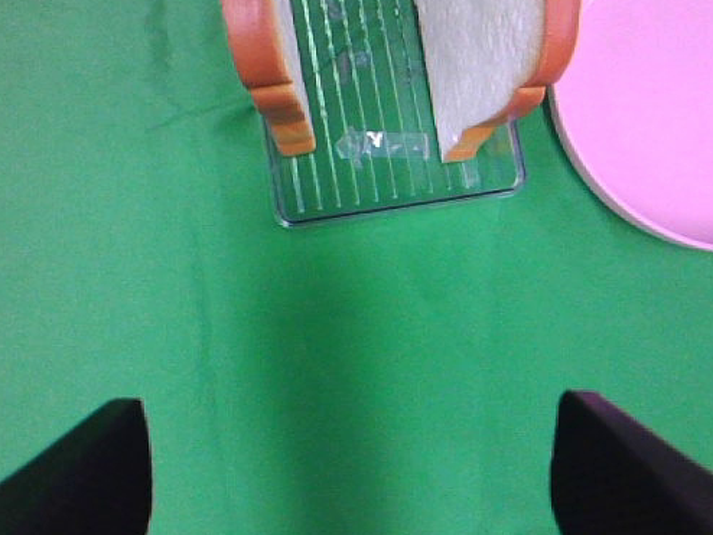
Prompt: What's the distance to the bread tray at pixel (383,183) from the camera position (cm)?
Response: ~41.4 centimetres

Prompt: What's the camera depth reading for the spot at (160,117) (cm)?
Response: ~40.3 centimetres

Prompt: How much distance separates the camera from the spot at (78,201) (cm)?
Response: ~39.1 centimetres

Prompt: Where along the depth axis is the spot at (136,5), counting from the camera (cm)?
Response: ~40.8 centimetres

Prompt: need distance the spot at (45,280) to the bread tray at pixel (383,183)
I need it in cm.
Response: ~19.4 centimetres

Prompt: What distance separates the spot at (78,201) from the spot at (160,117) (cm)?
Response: ~6.5 centimetres

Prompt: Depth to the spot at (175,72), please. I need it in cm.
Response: ~40.7 centimetres

